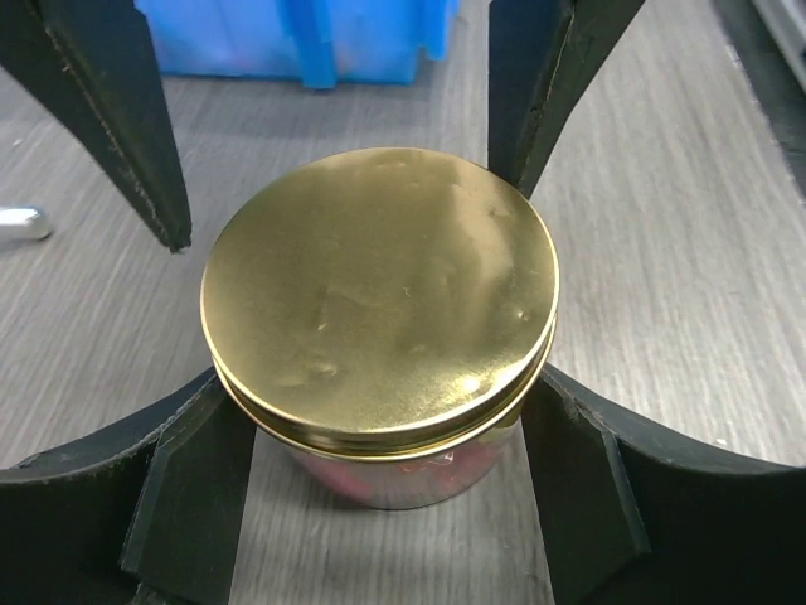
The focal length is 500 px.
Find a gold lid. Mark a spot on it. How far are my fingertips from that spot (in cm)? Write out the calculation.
Where the fingertips would meet: at (393, 366), depth ≈ 14.9 cm
Gold lid: at (379, 289), depth ≈ 10.7 cm
Ahead = object depth − fingertip depth = 10.7 − 14.9 = -4.2 cm
Right of the fingertips ≈ -0.2 cm
Down from the fingertips ≈ -2.2 cm
Straight-line distance = √(ahead² + right² + down²) = √((-4.2)² + (-0.2)² + (-2.2)²) = 4.7 cm
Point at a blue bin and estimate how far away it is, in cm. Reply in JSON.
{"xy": [320, 43], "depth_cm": 23.6}
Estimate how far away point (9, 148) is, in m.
0.248
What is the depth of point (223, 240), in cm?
11.8
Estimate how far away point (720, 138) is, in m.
0.229
